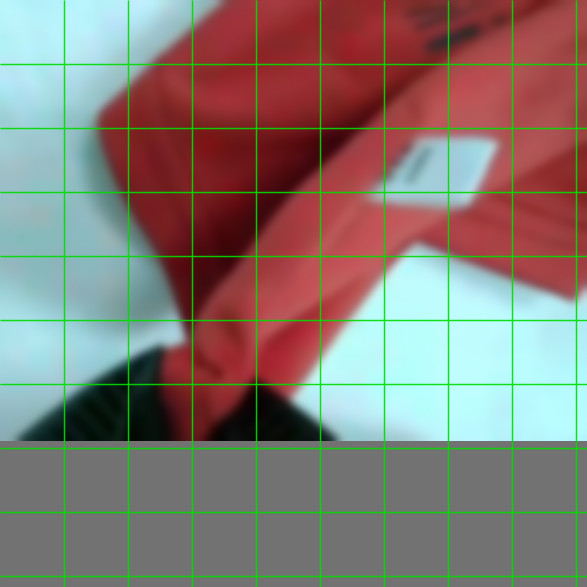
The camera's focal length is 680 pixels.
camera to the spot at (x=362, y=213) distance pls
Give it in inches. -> about 5.4 in
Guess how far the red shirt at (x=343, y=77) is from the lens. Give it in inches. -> about 5.9 in
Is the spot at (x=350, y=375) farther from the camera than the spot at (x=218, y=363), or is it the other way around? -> the spot at (x=350, y=375)
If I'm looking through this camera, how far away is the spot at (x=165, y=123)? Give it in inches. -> about 5.8 in
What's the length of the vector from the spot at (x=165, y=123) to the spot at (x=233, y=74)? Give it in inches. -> about 0.7 in
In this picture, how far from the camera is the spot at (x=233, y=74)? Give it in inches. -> about 5.8 in
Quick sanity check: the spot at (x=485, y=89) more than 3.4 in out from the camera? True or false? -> true
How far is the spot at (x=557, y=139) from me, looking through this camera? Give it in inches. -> about 6.3 in
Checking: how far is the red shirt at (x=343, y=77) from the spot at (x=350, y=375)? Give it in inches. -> about 3.6 in
